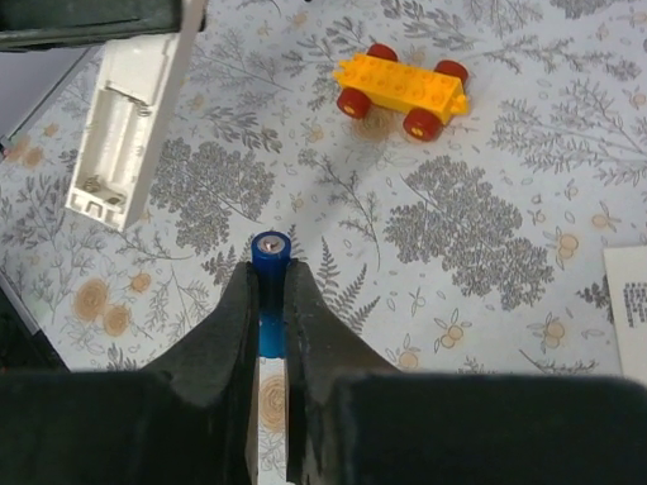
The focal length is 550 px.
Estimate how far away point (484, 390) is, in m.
0.033
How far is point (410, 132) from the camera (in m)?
0.433
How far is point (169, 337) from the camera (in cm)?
45.8
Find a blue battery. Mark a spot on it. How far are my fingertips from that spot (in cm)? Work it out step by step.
Where the fingertips would meet: pixel (273, 275), depth: about 14.9 cm
Blue battery: pixel (269, 242), depth: about 14.0 cm
Ahead = object depth - fingertip depth = 14.0 - 14.9 = -0.9 cm
Right of the fingertips: about -0.1 cm
Down from the fingertips: about -0.9 cm
Straight-line distance = sqrt(ahead^2 + right^2 + down^2) = sqrt((-0.9)^2 + (-0.1)^2 + (-0.9)^2) = 1.3 cm
